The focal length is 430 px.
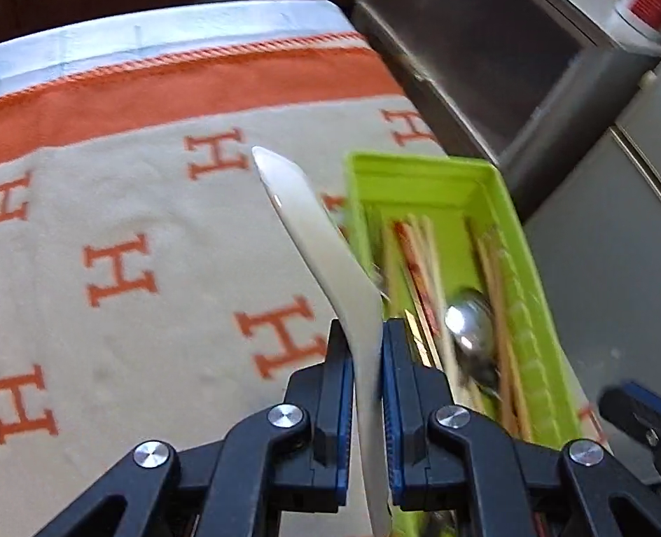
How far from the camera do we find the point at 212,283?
0.860 feet

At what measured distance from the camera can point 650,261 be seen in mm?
488

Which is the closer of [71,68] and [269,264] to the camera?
[269,264]

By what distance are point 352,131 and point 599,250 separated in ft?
1.513

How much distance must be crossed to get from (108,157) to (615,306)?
68.7cm

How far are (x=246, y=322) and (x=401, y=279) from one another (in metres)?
0.106

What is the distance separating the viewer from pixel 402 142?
1.162 ft

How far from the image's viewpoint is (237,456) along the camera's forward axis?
0.070 metres

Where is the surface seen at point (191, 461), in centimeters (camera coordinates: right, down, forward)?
(-2.7, 3.8, 7.5)

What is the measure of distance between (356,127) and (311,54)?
10.8cm

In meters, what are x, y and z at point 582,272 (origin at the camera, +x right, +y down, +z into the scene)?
(0.405, 0.014, 0.613)

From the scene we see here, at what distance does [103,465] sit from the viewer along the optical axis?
19.6 cm

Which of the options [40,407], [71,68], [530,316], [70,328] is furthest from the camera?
[71,68]

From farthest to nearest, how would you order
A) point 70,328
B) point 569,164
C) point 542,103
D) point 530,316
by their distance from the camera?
1. point 569,164
2. point 542,103
3. point 530,316
4. point 70,328

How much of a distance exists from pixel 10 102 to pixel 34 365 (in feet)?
0.799

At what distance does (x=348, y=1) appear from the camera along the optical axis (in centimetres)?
92.5

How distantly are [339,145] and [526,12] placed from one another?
449 millimetres

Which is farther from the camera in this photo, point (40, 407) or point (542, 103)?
point (542, 103)

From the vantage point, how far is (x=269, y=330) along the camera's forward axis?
256 millimetres

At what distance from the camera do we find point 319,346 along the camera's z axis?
0.259m

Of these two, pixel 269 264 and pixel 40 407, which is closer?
pixel 40 407

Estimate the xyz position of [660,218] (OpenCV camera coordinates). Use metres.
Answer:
(0.447, -0.057, 0.456)

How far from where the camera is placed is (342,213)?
0.309 metres
